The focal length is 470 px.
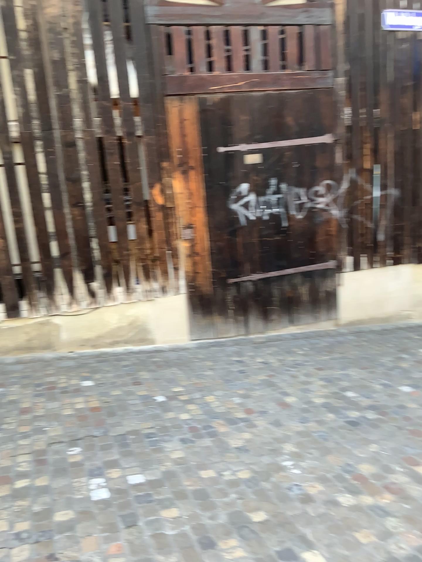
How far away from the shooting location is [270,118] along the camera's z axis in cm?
488

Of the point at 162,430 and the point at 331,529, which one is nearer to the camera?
the point at 331,529

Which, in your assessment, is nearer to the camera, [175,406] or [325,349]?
[175,406]

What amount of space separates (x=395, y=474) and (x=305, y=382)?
1.38 m

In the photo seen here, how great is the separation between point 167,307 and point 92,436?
6.65ft

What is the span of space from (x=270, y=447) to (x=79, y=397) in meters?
1.58

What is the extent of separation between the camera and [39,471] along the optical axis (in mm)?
2688

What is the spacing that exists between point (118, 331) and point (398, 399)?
8.93 feet

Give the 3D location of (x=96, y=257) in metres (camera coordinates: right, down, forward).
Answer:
(-1.14, -0.22, 4.64)

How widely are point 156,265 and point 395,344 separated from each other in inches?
105

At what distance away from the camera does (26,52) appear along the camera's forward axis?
4176 mm

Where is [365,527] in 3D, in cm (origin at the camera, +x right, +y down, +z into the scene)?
(74, 121, 228)

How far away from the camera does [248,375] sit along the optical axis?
4.21m

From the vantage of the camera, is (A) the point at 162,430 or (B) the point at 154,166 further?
(B) the point at 154,166

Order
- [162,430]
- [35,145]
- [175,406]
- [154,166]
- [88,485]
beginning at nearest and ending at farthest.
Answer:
[88,485]
[162,430]
[175,406]
[35,145]
[154,166]

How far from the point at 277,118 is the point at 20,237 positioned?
2.84 m

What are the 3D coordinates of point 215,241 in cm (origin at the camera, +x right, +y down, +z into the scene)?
(4, -40, 496)

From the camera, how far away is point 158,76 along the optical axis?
4.51 m

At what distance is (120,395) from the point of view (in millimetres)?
3732

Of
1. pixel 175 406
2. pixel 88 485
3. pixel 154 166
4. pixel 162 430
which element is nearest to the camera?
pixel 88 485

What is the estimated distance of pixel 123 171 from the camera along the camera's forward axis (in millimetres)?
4559

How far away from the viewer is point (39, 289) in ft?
14.8

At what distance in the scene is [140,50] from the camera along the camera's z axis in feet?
14.5
